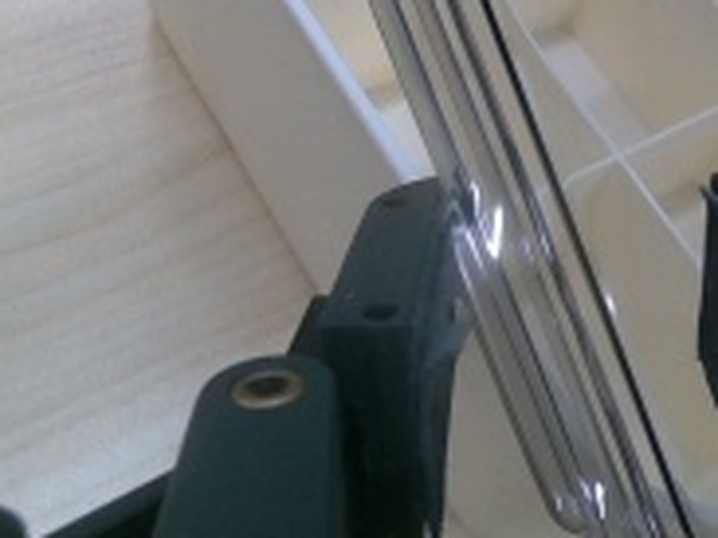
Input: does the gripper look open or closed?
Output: open
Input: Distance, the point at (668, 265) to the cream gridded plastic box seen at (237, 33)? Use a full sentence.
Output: The estimated distance from the cream gridded plastic box seen at (237, 33) to the point at (668, 265) is 10.1cm.
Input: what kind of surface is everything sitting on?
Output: a light wood-grain surface
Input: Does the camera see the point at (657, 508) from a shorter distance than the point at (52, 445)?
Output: yes
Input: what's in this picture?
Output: a dark gripper finger is next to some clear, shiny tube-like items, with a cream divided box on a light wood-look surface behind them.
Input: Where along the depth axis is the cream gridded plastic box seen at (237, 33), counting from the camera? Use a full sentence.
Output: Relative to the camera, the cream gridded plastic box seen at (237, 33) sits at a depth of 17.4cm.
